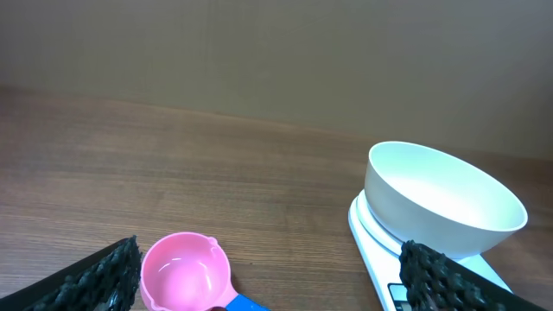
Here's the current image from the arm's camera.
Input: Fingertips: closer than 20 cm to the empty white bowl at (441, 194)?
Output: no
Input: Estimate the straight-line distance from the gripper tips to the pink scoop at (184, 272). Answer in centimeters.
Output: 20.0 cm
